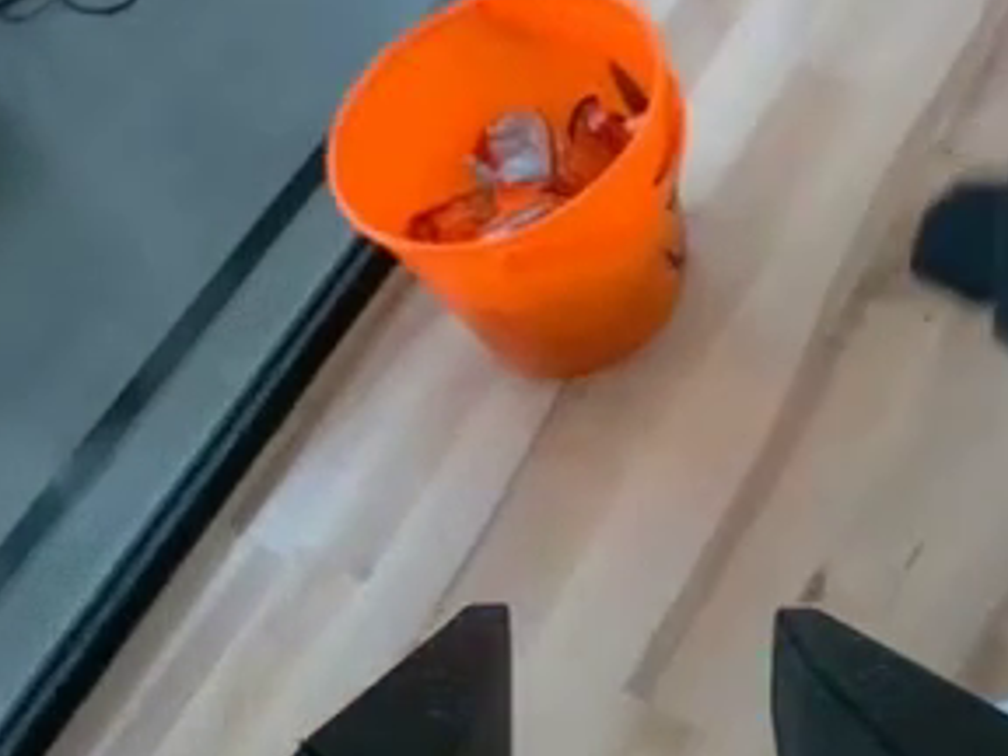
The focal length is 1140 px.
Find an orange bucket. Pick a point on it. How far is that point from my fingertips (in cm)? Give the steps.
Where the fingertips would meet: at (647, 656), depth ≈ 11.0 cm
Orange bucket: at (558, 288), depth ≈ 45.7 cm
Ahead = object depth - fingertip depth = 45.7 - 11.0 = 34.7 cm
Right of the fingertips ≈ -0.4 cm
Down from the fingertips ≈ -8.7 cm
Total distance = sqrt(ahead^2 + right^2 + down^2) = sqrt(34.7^2 + (-0.4)^2 + (-8.7)^2) = 35.8 cm
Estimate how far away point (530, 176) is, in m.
0.489
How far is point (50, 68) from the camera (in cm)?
244.4
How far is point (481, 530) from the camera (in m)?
0.500
